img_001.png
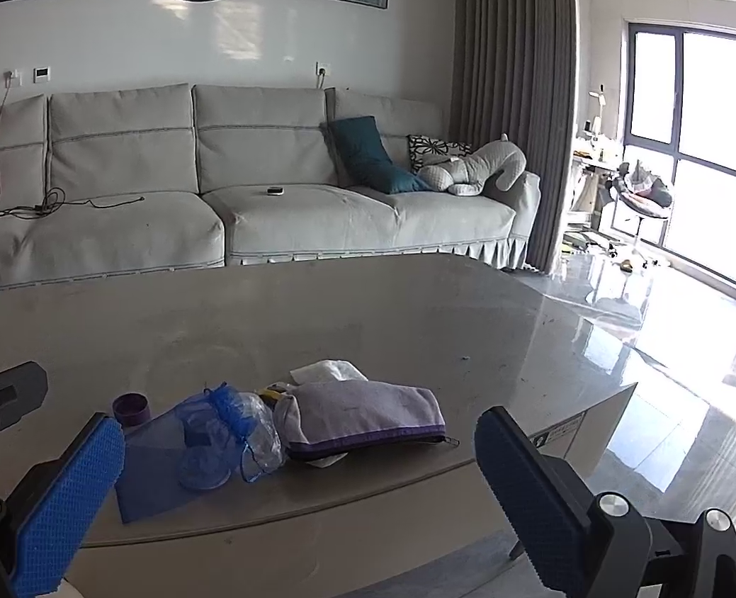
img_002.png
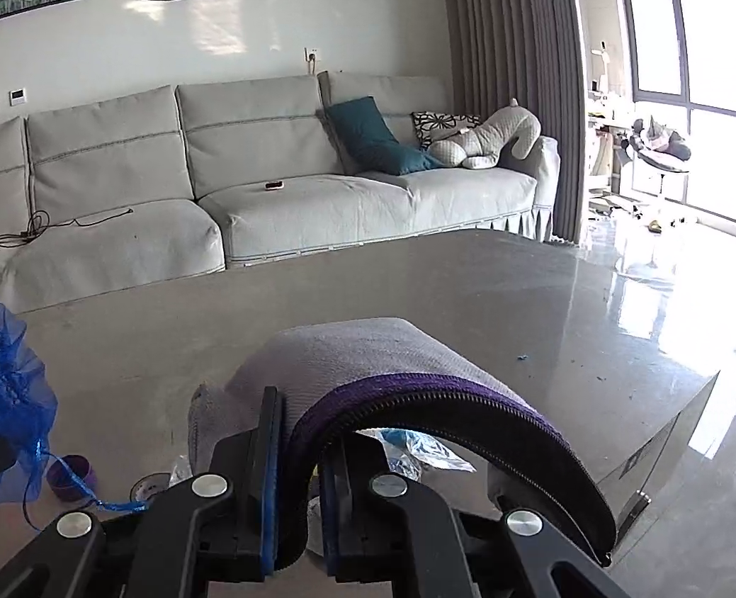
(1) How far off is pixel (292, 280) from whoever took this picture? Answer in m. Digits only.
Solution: 0.75
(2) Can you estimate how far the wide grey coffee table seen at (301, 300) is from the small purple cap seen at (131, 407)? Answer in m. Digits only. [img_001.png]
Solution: 0.41
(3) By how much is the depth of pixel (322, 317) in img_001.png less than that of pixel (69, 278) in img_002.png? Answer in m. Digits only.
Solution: 0.32
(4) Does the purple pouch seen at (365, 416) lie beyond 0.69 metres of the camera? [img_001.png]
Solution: No.
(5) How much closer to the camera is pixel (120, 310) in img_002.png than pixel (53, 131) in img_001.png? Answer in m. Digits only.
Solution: 0.81
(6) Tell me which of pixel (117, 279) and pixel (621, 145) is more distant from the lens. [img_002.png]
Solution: pixel (621, 145)
